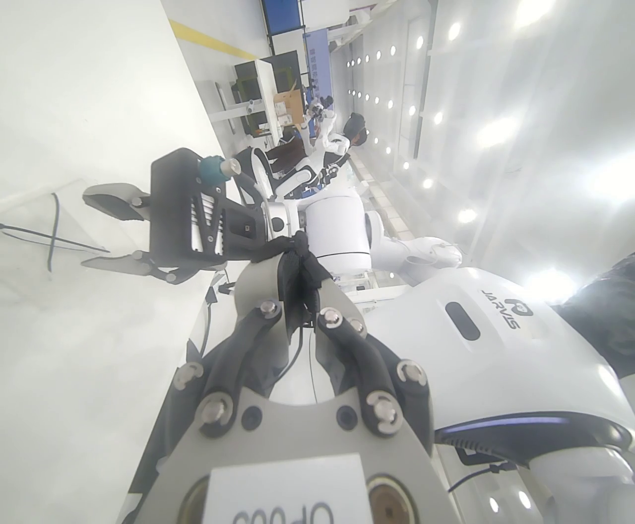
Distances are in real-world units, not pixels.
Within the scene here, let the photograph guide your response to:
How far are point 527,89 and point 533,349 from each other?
16.057ft

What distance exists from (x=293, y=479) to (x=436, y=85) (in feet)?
21.156

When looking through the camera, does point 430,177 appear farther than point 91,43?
Yes

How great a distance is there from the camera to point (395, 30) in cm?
520.4

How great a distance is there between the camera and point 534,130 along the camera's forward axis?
324.9 centimetres

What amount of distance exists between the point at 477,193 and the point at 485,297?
507.4 centimetres

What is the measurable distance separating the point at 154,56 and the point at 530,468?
941mm

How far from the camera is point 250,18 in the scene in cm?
382.5

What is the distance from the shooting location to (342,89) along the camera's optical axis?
618.4 cm

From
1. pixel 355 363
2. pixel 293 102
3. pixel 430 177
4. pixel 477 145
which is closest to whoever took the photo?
pixel 355 363

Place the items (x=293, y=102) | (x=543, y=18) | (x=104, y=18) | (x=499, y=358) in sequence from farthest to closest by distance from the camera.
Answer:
(x=543, y=18) > (x=293, y=102) > (x=104, y=18) > (x=499, y=358)

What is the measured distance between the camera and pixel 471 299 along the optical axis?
0.360 meters

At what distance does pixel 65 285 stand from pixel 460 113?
5855 millimetres

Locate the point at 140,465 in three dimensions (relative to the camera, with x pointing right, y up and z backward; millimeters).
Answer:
(-222, -276, -297)

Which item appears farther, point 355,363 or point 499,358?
point 499,358

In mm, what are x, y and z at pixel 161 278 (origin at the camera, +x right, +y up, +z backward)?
(-136, -17, -209)

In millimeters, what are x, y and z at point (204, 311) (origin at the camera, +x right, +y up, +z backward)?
(-229, -116, -498)

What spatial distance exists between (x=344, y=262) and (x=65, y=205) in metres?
0.317

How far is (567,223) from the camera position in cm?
311.1

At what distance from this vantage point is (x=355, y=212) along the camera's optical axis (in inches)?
10.09

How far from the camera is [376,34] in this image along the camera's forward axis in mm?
5591

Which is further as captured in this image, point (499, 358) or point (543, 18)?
point (543, 18)

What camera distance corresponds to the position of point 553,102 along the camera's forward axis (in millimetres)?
2980
